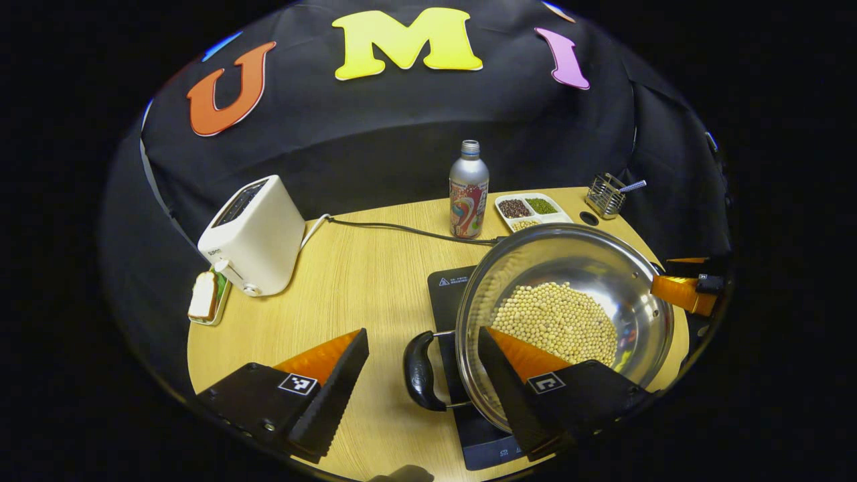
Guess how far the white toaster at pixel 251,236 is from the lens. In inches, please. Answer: 8.9 in
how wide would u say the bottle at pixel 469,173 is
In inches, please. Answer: 2.3 in
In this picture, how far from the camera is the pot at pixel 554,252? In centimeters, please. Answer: 21.4 cm
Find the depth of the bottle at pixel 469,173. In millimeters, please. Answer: 285 mm
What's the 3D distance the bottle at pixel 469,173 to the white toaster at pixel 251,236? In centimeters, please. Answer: 32.9 cm
